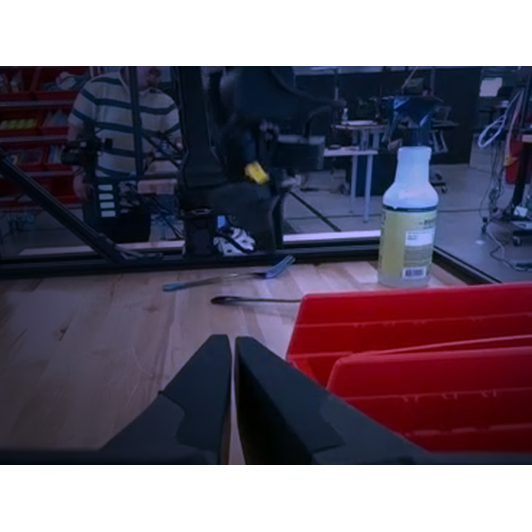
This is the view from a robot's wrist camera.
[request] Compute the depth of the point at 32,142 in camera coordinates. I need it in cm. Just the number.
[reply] 366.1
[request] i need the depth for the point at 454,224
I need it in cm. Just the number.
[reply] 461.1
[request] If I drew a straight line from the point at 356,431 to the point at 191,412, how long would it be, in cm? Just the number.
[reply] 2.3
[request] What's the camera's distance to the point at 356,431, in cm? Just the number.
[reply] 6.6
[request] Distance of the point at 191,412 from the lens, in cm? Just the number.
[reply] 6.7
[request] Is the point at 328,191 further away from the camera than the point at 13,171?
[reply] Yes.
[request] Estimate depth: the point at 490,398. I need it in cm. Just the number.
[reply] 30.2
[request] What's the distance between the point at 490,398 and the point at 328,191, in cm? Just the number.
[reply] 519.5
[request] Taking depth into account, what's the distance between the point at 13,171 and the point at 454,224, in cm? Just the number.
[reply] 446.0
